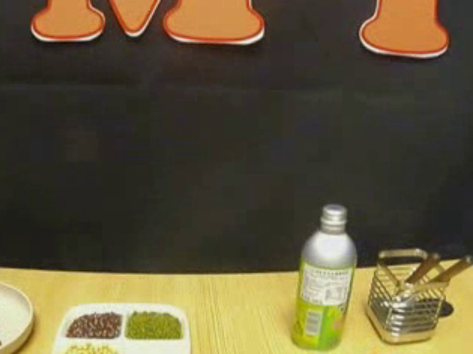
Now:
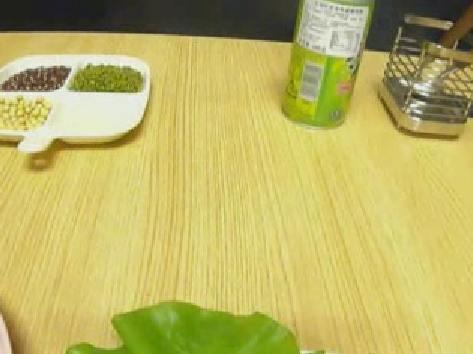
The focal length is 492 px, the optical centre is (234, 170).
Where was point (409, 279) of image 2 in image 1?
out of view
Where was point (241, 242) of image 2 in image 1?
out of view
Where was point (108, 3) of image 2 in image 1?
[133, 237]
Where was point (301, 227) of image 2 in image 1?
out of view
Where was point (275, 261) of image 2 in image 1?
out of view
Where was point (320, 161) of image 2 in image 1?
out of view
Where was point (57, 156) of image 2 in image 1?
out of view
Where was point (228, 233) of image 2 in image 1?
out of view
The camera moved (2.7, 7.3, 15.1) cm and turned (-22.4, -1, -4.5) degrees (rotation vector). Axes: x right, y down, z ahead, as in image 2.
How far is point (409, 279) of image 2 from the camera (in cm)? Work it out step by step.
In image 1: out of view, so can't triangulate
Estimated depth ~ 29.5 cm
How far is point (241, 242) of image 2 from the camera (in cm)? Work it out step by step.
In image 1: out of view, so can't triangulate
Estimated depth ~ 31.5 cm
